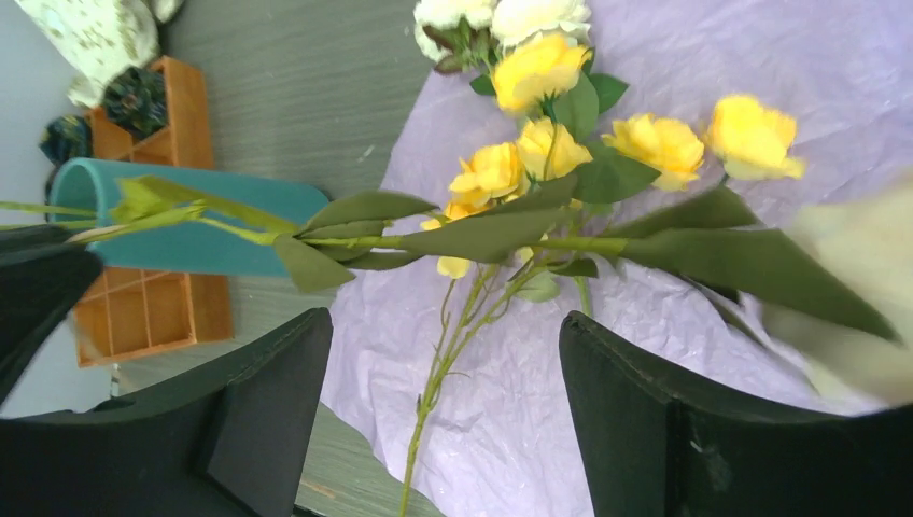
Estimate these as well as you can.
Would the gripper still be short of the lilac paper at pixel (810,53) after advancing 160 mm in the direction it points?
yes
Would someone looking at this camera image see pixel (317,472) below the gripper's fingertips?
Yes.
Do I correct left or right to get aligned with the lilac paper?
Right, that's it.
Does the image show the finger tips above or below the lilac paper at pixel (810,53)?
The finger tips appear below the lilac paper at pixel (810,53) in the image.
